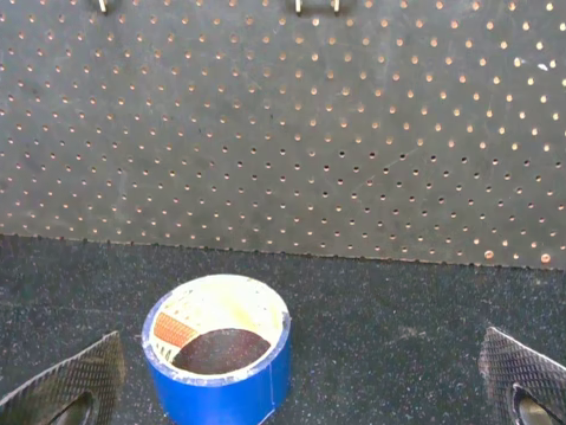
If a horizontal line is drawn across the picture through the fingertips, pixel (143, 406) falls below it.
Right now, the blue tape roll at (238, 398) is 14.7 centimeters from the gripper tips.
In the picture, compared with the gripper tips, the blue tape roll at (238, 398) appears lower.
